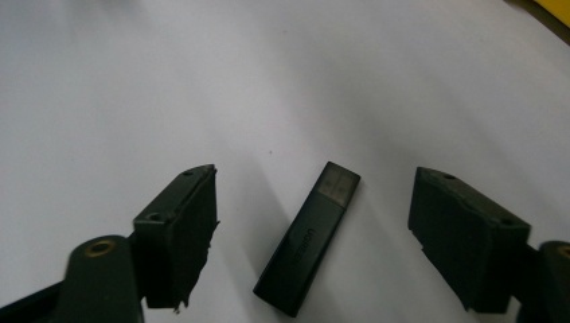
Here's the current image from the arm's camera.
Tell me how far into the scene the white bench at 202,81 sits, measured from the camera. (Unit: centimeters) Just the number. 15.8
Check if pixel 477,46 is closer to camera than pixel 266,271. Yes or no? no
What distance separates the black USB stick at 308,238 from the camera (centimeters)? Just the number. 11.4
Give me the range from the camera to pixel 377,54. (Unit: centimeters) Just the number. 15.5
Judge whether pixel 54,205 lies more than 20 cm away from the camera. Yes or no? no
